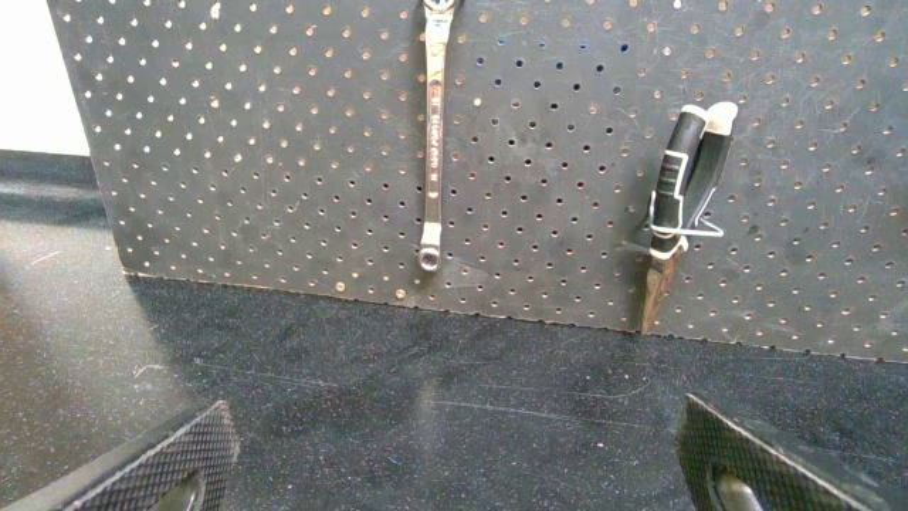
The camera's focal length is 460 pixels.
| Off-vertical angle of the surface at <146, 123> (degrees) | 5° |
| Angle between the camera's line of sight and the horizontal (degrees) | 30° |
